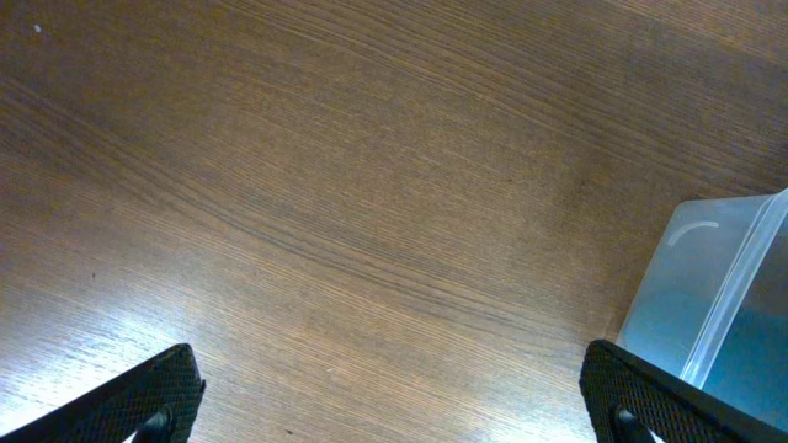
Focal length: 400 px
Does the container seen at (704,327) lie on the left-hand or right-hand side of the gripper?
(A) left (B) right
(B)

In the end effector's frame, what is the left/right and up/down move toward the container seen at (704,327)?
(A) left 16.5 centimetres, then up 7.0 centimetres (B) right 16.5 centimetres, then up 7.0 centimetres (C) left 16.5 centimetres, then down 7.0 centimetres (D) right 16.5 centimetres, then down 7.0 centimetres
(D)

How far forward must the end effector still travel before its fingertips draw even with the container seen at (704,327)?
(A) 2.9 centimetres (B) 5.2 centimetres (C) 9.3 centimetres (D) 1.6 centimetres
(C)

